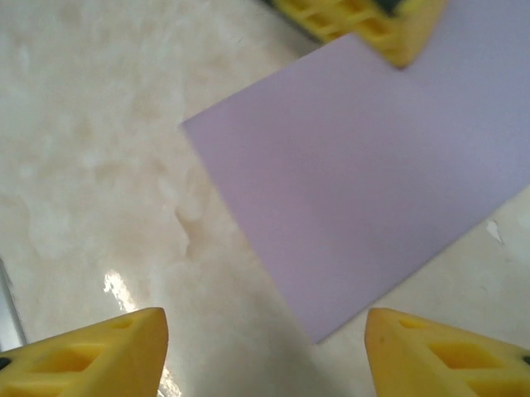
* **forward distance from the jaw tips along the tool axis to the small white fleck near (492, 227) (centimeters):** 5.6
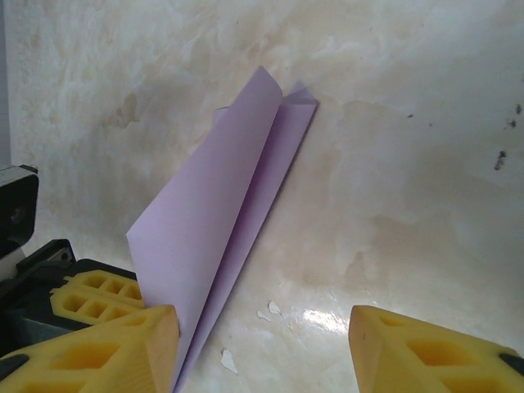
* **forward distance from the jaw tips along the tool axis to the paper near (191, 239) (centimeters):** 5.6
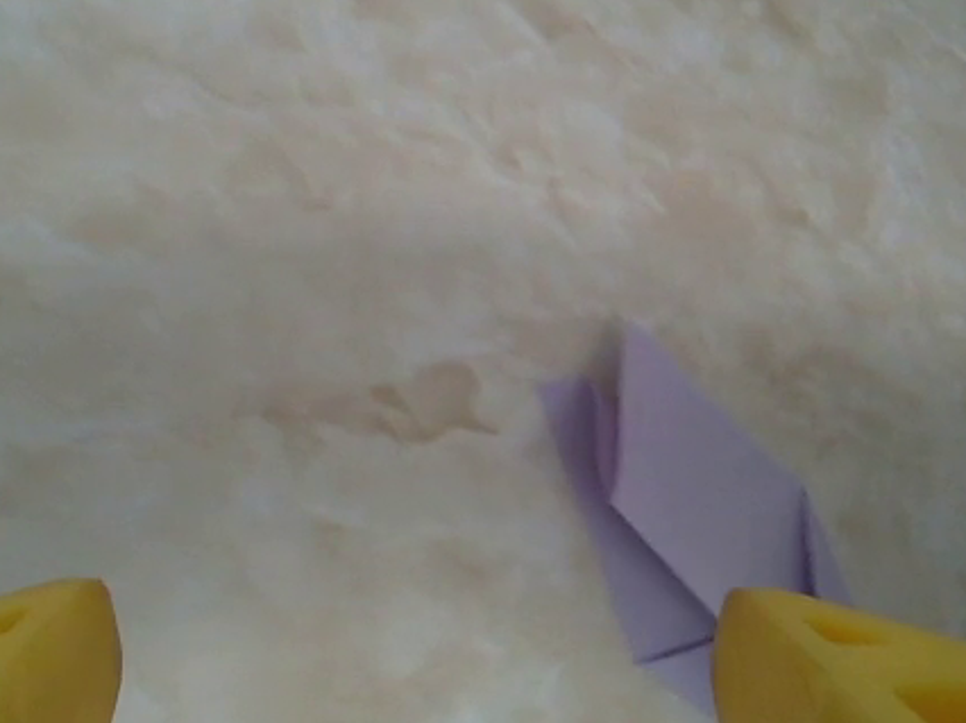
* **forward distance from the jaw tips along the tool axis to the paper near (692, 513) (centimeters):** 18.0
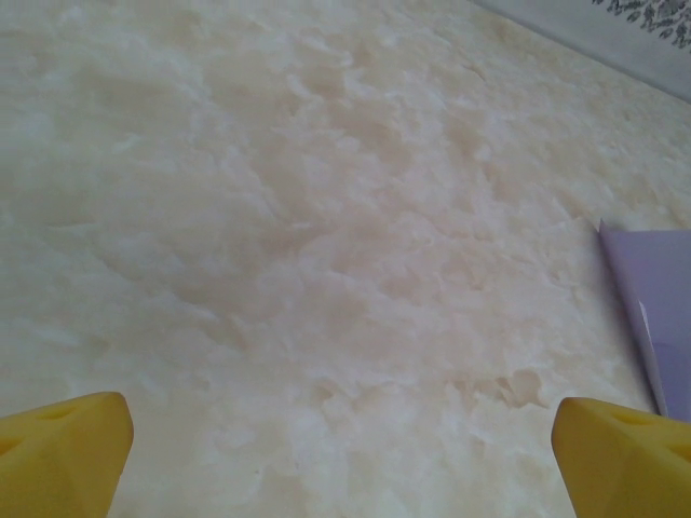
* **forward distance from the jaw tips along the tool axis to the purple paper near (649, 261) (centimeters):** 25.0
